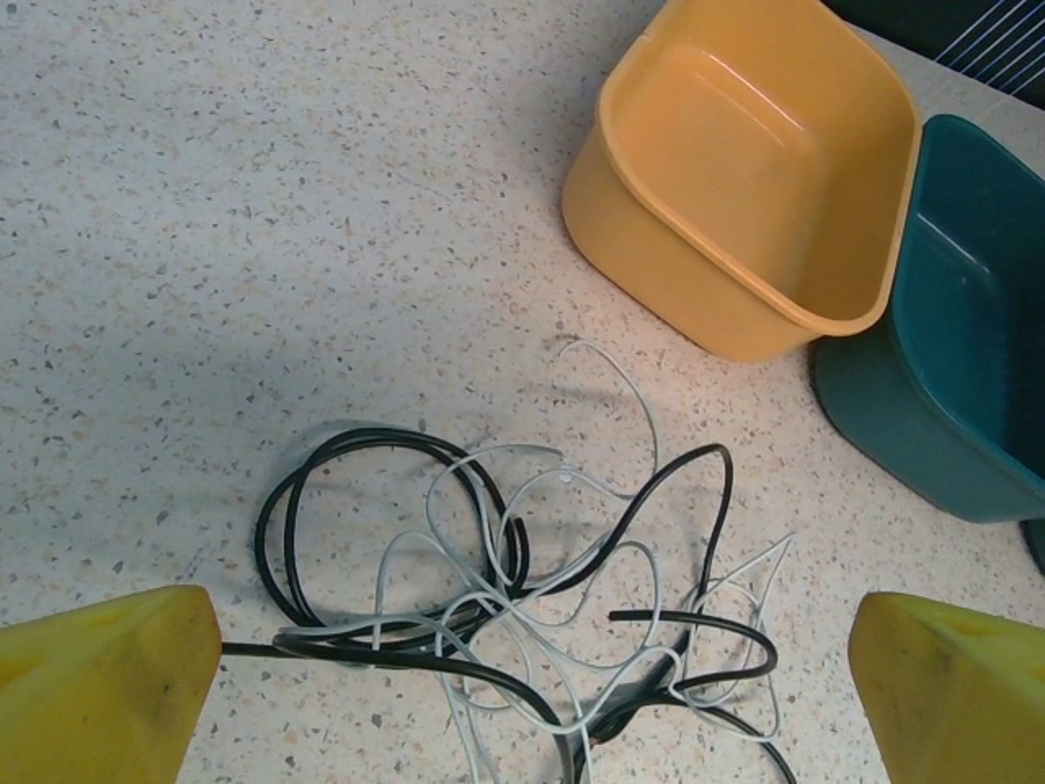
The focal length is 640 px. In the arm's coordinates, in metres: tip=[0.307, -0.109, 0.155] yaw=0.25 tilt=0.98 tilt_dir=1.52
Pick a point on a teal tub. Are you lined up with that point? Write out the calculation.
Teal tub: at (959, 363)
Spot straight below the gripper: (368, 658)
Offset right in the picture ≈ 0.359 m
Offset up in the picture ≈ 0.186 m
Picture right, in the arm's axes = (cos(yaw), sin(yaw)) = (cos(0.25), sin(0.25)) = (0.969, 0.247)
Picture up, in the arm's axes = (-sin(yaw), cos(yaw)) = (-0.247, 0.969)
Move = offset right * picture right + offset up * picture up = 0.359 * (0.969, 0.247) + 0.186 * (-0.247, 0.969) = (0.302, 0.269) m
Target = tip + move = (0.307, -0.109) + (0.302, 0.269) = (0.609, 0.160) m
Distance to move = sqrt(0.302^2 + 0.269^2) = 0.404 m
Lined up (within 0.02 m)? 0.404 >= 0.02, so no
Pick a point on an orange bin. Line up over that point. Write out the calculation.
Orange bin: at (738, 191)
Spot straight below the gripper: (368, 658)
Offset right in the picture ≈ 0.194 m
Offset up in the picture ≈ 0.267 m
Picture right, in the arm's axes = (cos(yaw), sin(yaw)) = (cos(0.25), sin(0.25)) = (0.969, 0.247)
Picture up, in the arm's axes = (-sin(yaw), cos(yaw)) = (-0.247, 0.969)
Move = offset right * picture right + offset up * picture up = 0.194 * (0.969, 0.247) + 0.267 * (-0.247, 0.969) = (0.122, 0.307) m
Target = tip + move = (0.307, -0.109) + (0.122, 0.307) = (0.429, 0.198) m
Distance to move = sqrt(0.122^2 + 0.307^2) = 0.330 m
Lined up before the move (within 0.02 m)? 0.330 >= 0.02, so no
